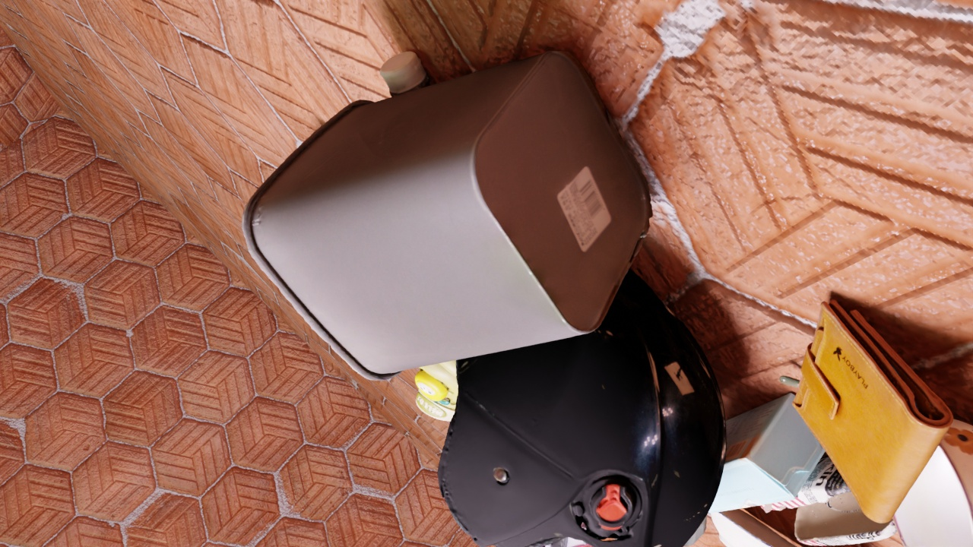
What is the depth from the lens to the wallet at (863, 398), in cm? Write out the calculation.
Edges: (824, 302), (885, 523)
Physical size across the view ≈ 15.7 cm
Apparent size = √((885 - 824)² + (523 - 302)²) = 229 px
Focal length ≈ 700 px
Depth = focal length × physical size / apparent size = 700 × 15.7 / 229 = 48.0 cm
